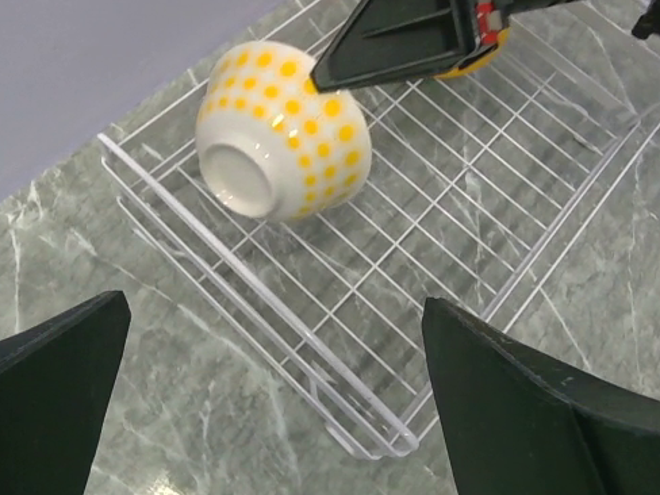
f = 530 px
Operator: What's the camera depth reading for the point at column 547, row 214?
(1) 244mm
(2) 746mm
(3) 514mm
(4) 354mm
Robot: (3) 514mm
Operator: What's the camera depth reading for the point at column 79, row 237?
(1) 418mm
(2) 789mm
Robot: (1) 418mm
Operator: What's the camera depth reading for the point at column 587, row 479?
(1) 137mm
(2) 70mm
Robot: (2) 70mm
Operator: What's the camera depth reading for the point at column 514, row 131?
(1) 180mm
(2) 542mm
(3) 313mm
(4) 939mm
Robot: (2) 542mm
Operator: What's the camera depth reading for the point at column 42, row 428?
(1) 14mm
(2) 51mm
(3) 97mm
(4) 27mm
Robot: (3) 97mm
Operator: What's the camera depth reading for the point at column 198, row 277?
(1) 425mm
(2) 1435mm
(3) 2637mm
(4) 781mm
Robot: (1) 425mm
Operator: What depth does the camera see the point at column 474, row 72 at?
(1) 564mm
(2) 868mm
Robot: (1) 564mm
Operator: How far are the point at column 42, row 428 and the point at column 79, row 237 from each other?
(1) 357mm
(2) 521mm
(3) 1111mm
(4) 761mm
Robot: (1) 357mm
